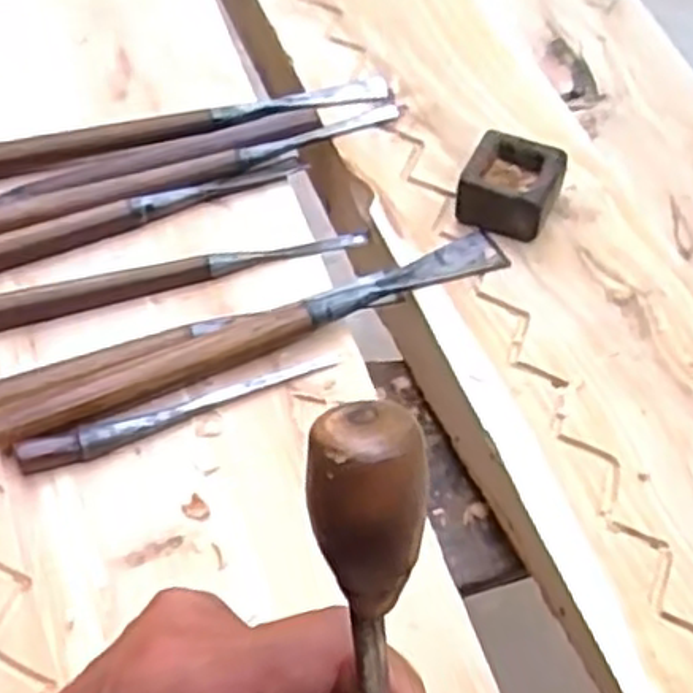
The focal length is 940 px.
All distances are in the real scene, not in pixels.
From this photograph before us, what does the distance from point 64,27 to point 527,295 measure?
374 millimetres

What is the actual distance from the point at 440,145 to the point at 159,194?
0.524 feet

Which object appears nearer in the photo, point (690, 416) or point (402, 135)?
point (690, 416)

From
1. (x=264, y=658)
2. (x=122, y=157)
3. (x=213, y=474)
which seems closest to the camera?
(x=264, y=658)

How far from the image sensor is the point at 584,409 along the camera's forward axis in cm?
41.9

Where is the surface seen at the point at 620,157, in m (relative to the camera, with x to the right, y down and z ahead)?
(0.155, -0.106, 0.525)

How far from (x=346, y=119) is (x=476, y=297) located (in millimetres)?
150

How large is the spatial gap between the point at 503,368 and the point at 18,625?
233 mm

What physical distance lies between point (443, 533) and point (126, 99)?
0.331m

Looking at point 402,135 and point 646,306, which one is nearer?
point 646,306

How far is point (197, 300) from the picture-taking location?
48.3cm

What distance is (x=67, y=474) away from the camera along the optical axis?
0.408 metres

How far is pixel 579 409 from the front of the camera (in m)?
0.420

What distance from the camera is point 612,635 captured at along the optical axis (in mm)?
353

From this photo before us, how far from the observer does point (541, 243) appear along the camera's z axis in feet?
1.583

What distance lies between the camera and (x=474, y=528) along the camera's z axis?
46.0 centimetres

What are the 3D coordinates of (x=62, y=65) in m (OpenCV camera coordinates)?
(-0.183, -0.182, 0.616)

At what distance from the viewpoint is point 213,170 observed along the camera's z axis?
1.705 ft

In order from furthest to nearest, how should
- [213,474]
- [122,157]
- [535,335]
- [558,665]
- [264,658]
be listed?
[558,665]
[122,157]
[535,335]
[213,474]
[264,658]

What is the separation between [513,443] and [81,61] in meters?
0.393

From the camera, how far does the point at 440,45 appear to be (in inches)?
23.37

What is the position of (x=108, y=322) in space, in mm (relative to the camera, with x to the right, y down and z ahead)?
(-118, -12, 471)

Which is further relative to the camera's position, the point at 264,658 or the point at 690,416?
the point at 690,416
